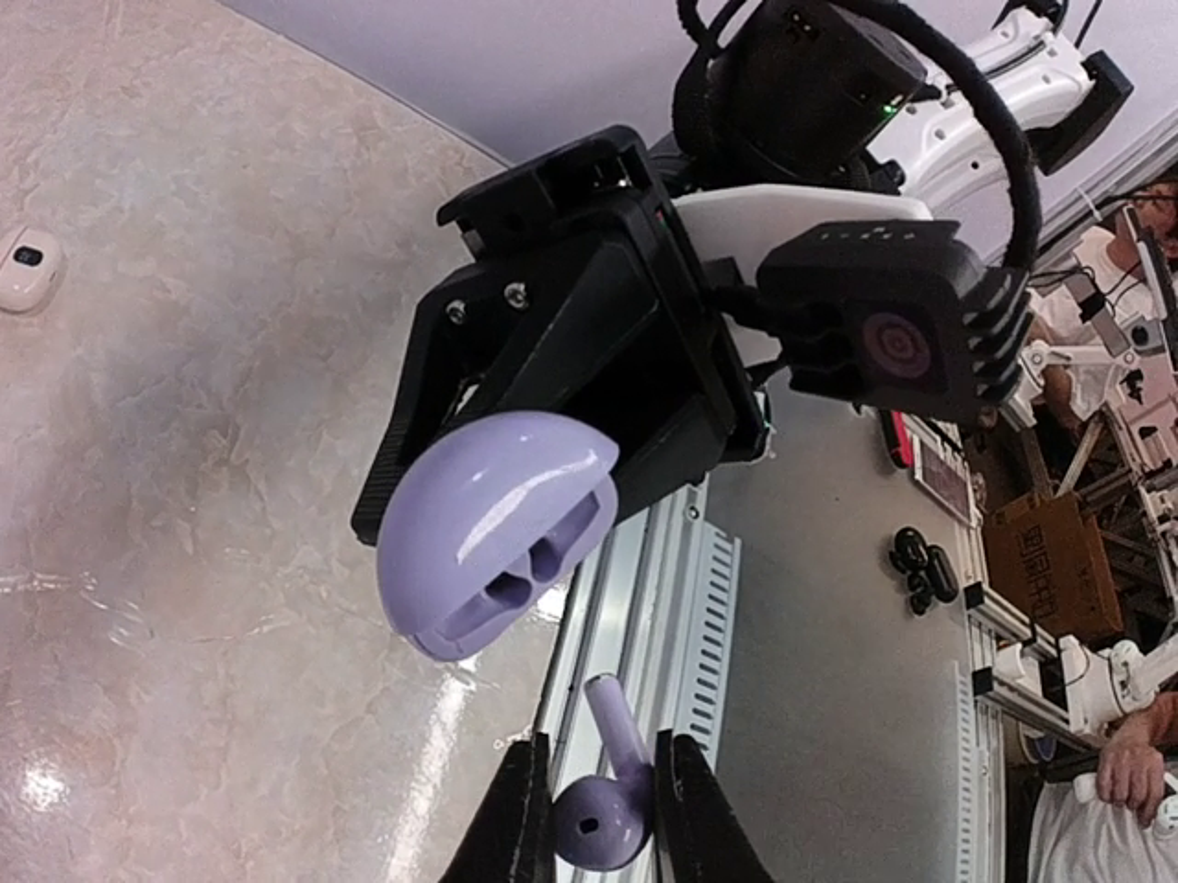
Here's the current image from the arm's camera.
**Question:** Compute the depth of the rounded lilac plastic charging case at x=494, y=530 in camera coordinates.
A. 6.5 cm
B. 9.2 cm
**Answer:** B

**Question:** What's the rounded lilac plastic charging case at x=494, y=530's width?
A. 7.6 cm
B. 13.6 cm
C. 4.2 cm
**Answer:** C

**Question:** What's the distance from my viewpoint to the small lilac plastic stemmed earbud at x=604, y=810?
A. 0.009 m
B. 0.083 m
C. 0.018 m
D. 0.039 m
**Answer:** B

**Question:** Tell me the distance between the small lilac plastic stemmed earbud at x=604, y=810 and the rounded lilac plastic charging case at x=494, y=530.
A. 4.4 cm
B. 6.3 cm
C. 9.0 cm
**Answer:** A

